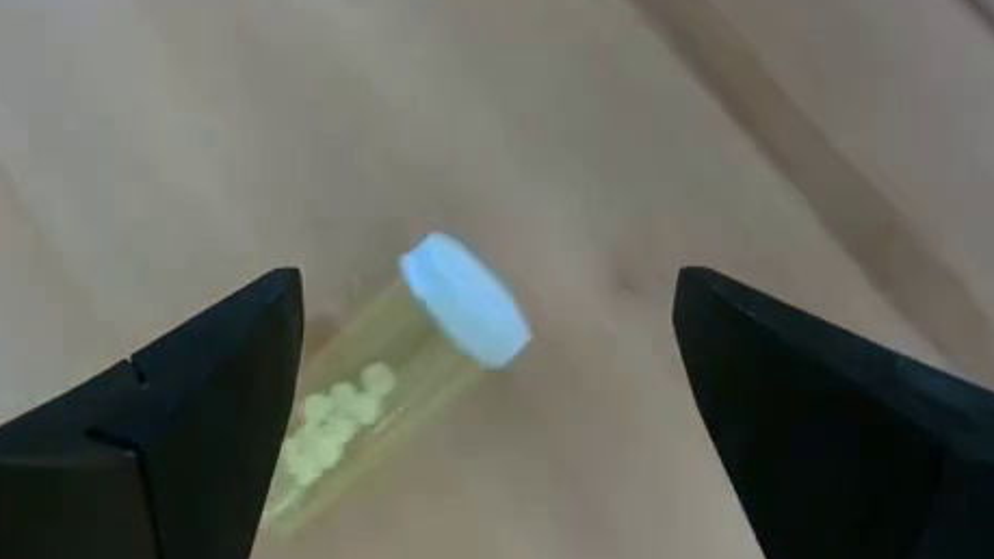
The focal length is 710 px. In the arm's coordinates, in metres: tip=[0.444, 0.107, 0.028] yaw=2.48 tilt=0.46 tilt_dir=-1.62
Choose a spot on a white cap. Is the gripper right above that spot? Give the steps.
White cap: pixel (466, 297)
Spot straight below the gripper: (537, 277)
Error right in the image ≈ -0.012 m
Error up in the image ≈ -0.003 m
Image right, in the arm's axes = (cos(yaw), sin(yaw)) = (cos(2.48), sin(2.48)) = (-0.789, 0.614)
Image up, in the arm's axes = (-sin(yaw), cos(yaw)) = (-0.614, -0.789)
Move = error right × image right + error up × image up = -0.012 × (-0.789, 0.614) + (-0.003) × (-0.614, -0.789) = (0.011, -0.005) m
Target = tip + move = (0.444, 0.107) + (0.011, -0.005) = (0.455, 0.102) m
Length of the move = √(0.011² + (-0.005)²) = 0.012 m
Lined up (within 0.02 m)? 0.012 < 0.02, so yes
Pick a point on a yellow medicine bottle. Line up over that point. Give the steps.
Yellow medicine bottle: pixel (369, 397)
Spot straight below the gripper: (537, 277)
Error right in the image ≈ -0.035 m
Error up in the image ≈ -0.026 m
Image right, in the arm's axes = (cos(yaw), sin(yaw)) = (cos(2.48), sin(2.48)) = (-0.789, 0.614)
Image up, in the arm's axes = (-sin(yaw), cos(yaw)) = (-0.614, -0.789)
Move = error right × image right + error up × image up = -0.035 × (-0.789, 0.614) + (-0.026) × (-0.614, -0.789) = (0.044, -0.001) m
Target = tip + move = (0.444, 0.107) + (0.044, -0.001) = (0.488, 0.106) m
Length of the move = √(0.044² + (-0.001)²) = 0.044 m
Lined up before moving (within 0.02 m)? 0.044 ≥ 0.02, so no
